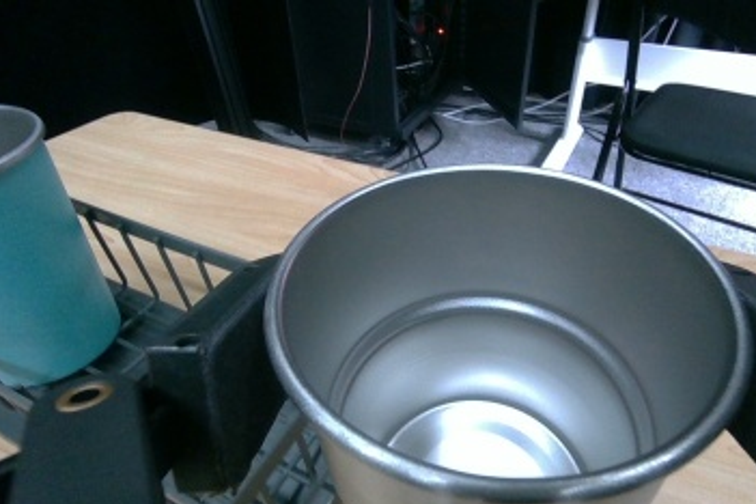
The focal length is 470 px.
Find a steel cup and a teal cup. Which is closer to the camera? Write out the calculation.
Steel cup: at (511, 356), depth ≈ 13.0 cm
Teal cup: at (33, 268), depth ≈ 19.4 cm
Compare the depths: 13.0 < 19.4
Answer: steel cup
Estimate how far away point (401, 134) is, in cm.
170.6
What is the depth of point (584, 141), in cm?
181.1
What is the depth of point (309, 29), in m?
1.444
